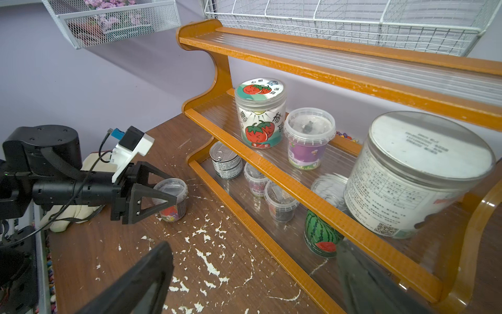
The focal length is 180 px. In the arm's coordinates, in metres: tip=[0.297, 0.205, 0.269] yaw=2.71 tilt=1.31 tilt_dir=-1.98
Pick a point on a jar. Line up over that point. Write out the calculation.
Jar: pixel (260, 94)
Where the gripper would land: below the image
Offset right in the image ~ 0.009 m
Offset up in the image ~ 0.211 m
Image right, in the arm's axes = (cos(yaw), sin(yaw)) = (cos(2.71), sin(2.71)) = (-0.908, 0.418)
Image up, in the arm's axes = (-sin(yaw), cos(yaw)) = (-0.418, -0.908)
Move = offset right * image right + offset up * image up = 0.009 * (-0.908, 0.418) + 0.211 * (-0.418, -0.908) = (-0.096, -0.188) m
Target = tip + move = (0.297, 0.205) + (-0.096, -0.188) = (0.201, 0.017) m
Distance to move = sqrt((-0.096)**2 + (-0.188)**2) = 0.211 m
Lined up to begin with (within 0.02 m)? 0.211 >= 0.02, so no
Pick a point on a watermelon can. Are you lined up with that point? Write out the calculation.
Watermelon can: pixel (321, 237)
Where the gripper would land: below the image
Offset right in the image ~ 0.092 m
Offset up in the image ~ 0.085 m
Image right, in the arm's axes = (cos(yaw), sin(yaw)) = (cos(2.71), sin(2.71)) = (-0.908, 0.418)
Image up, in the arm's axes = (-sin(yaw), cos(yaw)) = (-0.418, -0.908)
Move = offset right * image right + offset up * image up = 0.092 * (-0.908, 0.418) + 0.085 * (-0.418, -0.908) = (-0.119, -0.039) m
Target = tip + move = (0.297, 0.205) + (-0.119, -0.039) = (0.178, 0.166) m
Distance to move = sqrt((-0.119)**2 + (-0.039)**2) = 0.125 m
Lined up (within 0.02 m)? 0.125 >= 0.02, so no
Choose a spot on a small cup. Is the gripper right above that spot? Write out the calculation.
Small cup: pixel (283, 204)
Where the gripper would land: below the image
Offset right in the image ~ 0.041 m
Offset up in the image ~ 0.141 m
Image right, in the arm's axes = (cos(yaw), sin(yaw)) = (cos(2.71), sin(2.71)) = (-0.908, 0.418)
Image up, in the arm's axes = (-sin(yaw), cos(yaw)) = (-0.418, -0.908)
Move = offset right * image right + offset up * image up = 0.041 * (-0.908, 0.418) + 0.141 * (-0.418, -0.908) = (-0.096, -0.111) m
Target = tip + move = (0.297, 0.205) + (-0.096, -0.111) = (0.201, 0.094) m
Distance to move = sqrt((-0.096)**2 + (-0.111)**2) = 0.147 m
Lined up (within 0.02 m)? 0.147 >= 0.02, so no
